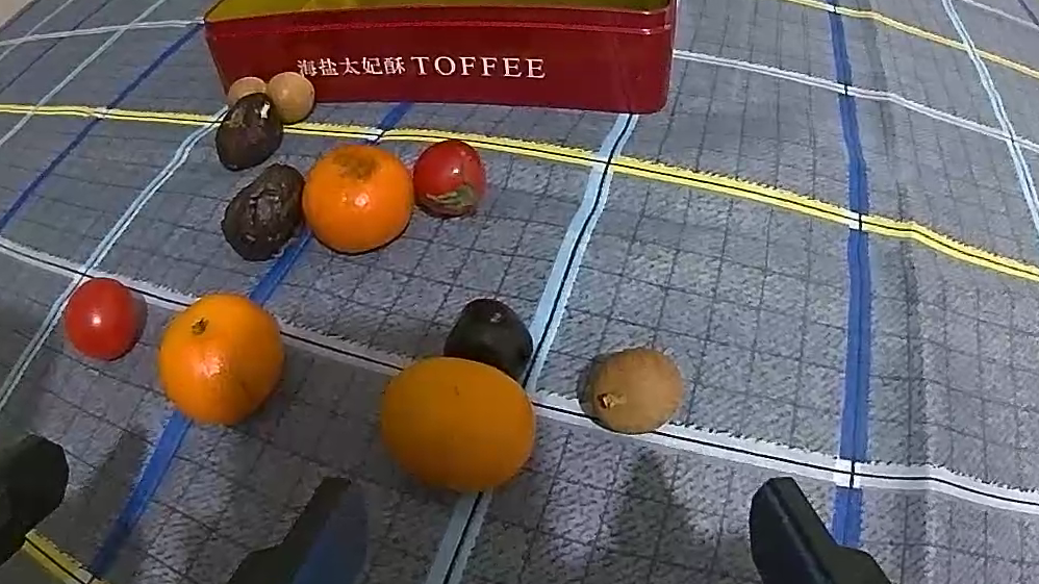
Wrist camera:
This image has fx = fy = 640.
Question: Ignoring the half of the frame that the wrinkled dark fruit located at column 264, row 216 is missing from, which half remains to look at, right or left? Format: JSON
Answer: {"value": "left"}

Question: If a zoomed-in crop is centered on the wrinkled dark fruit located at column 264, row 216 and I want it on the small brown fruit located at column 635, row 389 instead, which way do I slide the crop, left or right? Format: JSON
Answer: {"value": "right"}

